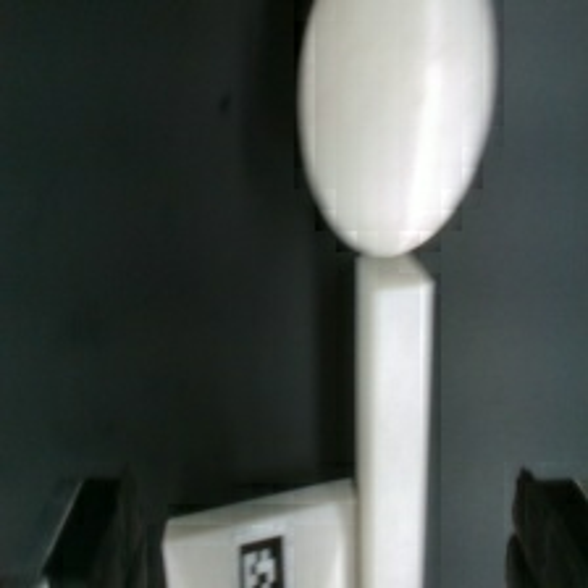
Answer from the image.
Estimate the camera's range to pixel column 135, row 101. 16.0 cm
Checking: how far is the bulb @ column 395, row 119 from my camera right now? 12.2 cm
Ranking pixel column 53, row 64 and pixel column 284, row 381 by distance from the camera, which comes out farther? Pixel column 284, row 381
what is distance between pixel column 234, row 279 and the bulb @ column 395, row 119 8.1 cm
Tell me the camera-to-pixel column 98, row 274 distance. 16.9 cm
